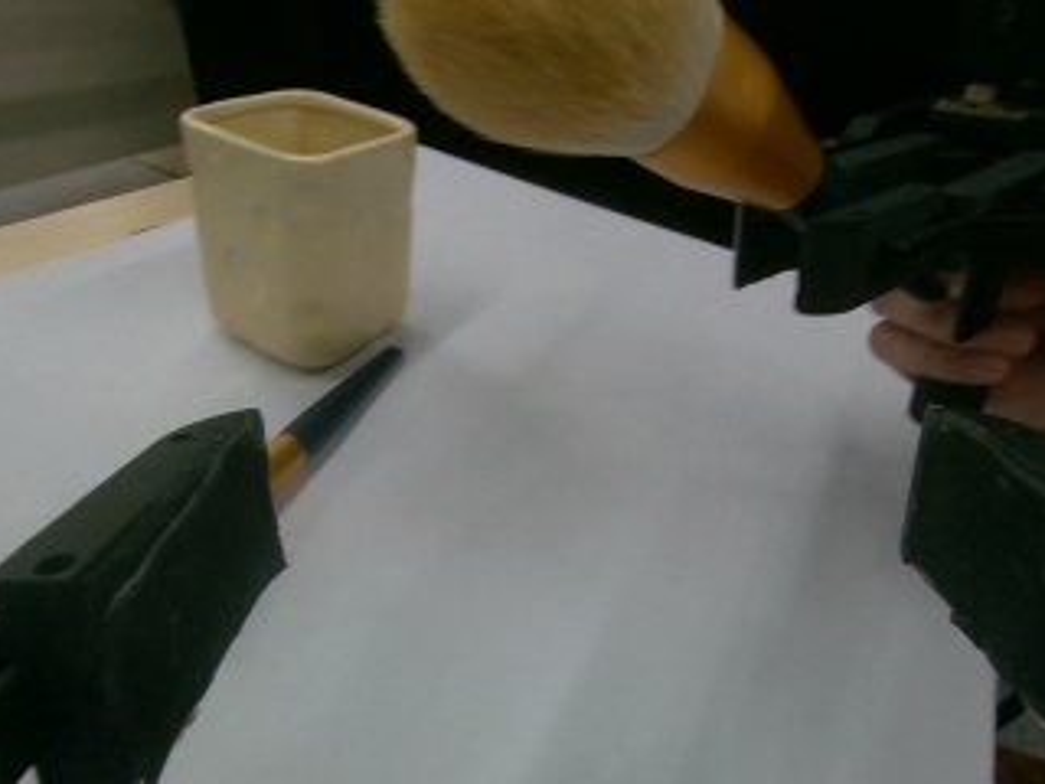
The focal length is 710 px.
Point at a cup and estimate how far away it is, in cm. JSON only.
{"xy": [275, 220], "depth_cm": 29.8}
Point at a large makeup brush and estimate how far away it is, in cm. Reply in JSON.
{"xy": [638, 80], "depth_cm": 10.5}
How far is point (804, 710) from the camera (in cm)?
23.7
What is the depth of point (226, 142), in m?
0.289
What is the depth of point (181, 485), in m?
0.073
